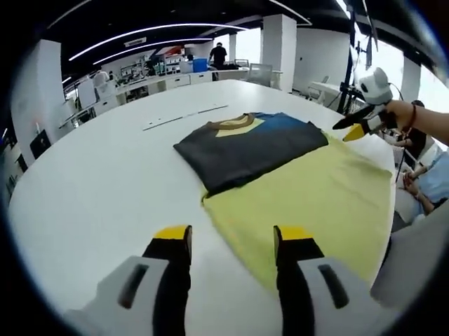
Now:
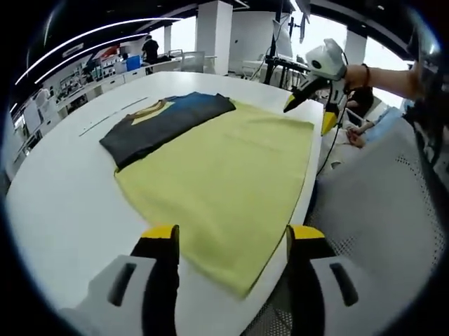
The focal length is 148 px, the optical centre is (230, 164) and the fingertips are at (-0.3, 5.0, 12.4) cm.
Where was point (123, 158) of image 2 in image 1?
[217, 183]
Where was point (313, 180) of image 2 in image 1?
[389, 236]
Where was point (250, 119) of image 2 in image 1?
[344, 160]
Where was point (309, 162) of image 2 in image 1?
[388, 217]
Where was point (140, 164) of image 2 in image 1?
[237, 194]
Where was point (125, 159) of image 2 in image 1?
[220, 184]
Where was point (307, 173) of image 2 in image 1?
[387, 230]
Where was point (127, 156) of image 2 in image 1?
[222, 181]
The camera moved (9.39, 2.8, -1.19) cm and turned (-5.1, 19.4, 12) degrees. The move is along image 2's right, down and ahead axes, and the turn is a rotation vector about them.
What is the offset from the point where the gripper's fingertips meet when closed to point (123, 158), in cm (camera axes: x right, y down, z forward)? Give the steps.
Same point in image 1: (217, 183)
Lens distortion: too large to triangulate
Estimated depth ≈ 20.1 cm
Right of the camera ≈ -18.1 cm
Down from the camera ≈ -1.0 cm
From the fingertips = (right, down, depth) − fingertips = (-18.1, -1.0, 20.1) − (-0.3, 5.0, 12.4) = (-17.8, -6.0, 7.7) cm
Would closing now pinch that exact spot? no
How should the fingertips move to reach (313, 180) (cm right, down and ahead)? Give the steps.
Same point in image 1: (389, 236)
Lens distortion: too large to triangulate
Estimated depth ≈ 20.6 cm
Right of the camera ≈ 13.0 cm
Down from the camera ≈ 2.5 cm
From the fingertips = (right, down, depth) − fingertips = (13.0, 2.5, 20.6) − (-0.3, 5.0, 12.4) = (13.3, -2.5, 8.2) cm
Would closing now pinch that exact spot? no
